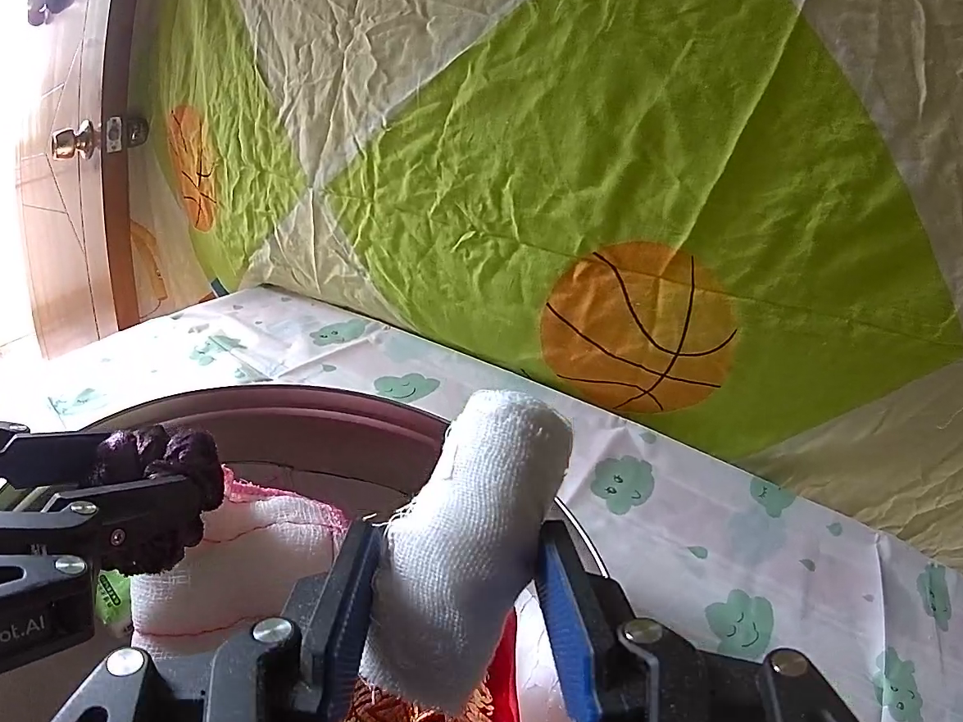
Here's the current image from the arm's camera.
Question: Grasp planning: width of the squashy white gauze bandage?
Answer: 1.3 inches

